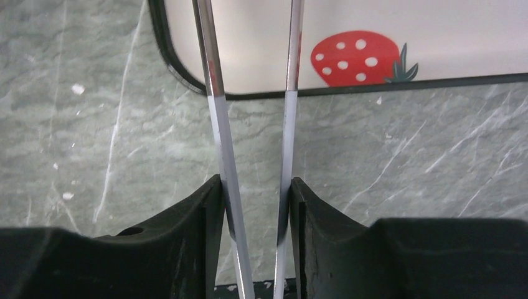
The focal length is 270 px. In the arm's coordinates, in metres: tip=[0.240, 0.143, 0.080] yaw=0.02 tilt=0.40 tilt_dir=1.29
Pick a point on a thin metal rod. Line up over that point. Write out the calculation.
Thin metal rod: pixel (208, 43)
Going straight down, the gripper lands at: (250, 128)
Error right in the picture ≈ -0.021 m
Error up in the picture ≈ 0.071 m
Picture right, in the arm's axes = (cos(yaw), sin(yaw)) = (cos(0.02), sin(0.02)) = (1.000, 0.020)
Picture up, in the arm's axes = (-sin(yaw), cos(yaw)) = (-0.020, 1.000)
Move = error right · picture right + error up · picture up = -0.021 · (1.000, 0.020) + 0.071 · (-0.020, 1.000) = (-0.022, 0.071) m
Target = tip + move = (0.240, 0.143) + (-0.022, 0.071) = (0.218, 0.214) m
Distance to move = √((-0.022)² + 0.071²) = 0.074 m
Lined up before moving (within 0.02 m)? 0.074 ≥ 0.02, so no
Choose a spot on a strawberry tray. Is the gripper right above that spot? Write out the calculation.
Strawberry tray: pixel (383, 45)
Going straight down, the gripper lands at: (250, 128)
Error right in the picture ≈ 0.098 m
Error up in the picture ≈ 0.061 m
Picture right, in the arm's axes = (cos(yaw), sin(yaw)) = (cos(0.02), sin(0.02)) = (1.000, 0.020)
Picture up, in the arm's axes = (-sin(yaw), cos(yaw)) = (-0.020, 1.000)
Move = error right · picture right + error up · picture up = 0.098 · (1.000, 0.020) + 0.061 · (-0.020, 1.000) = (0.097, 0.063) m
Target = tip + move = (0.240, 0.143) + (0.097, 0.063) = (0.337, 0.206) m
Distance to move = √(0.097² + 0.063²) = 0.116 m
Lined up (within 0.02 m)? 0.116 ≥ 0.02, so no
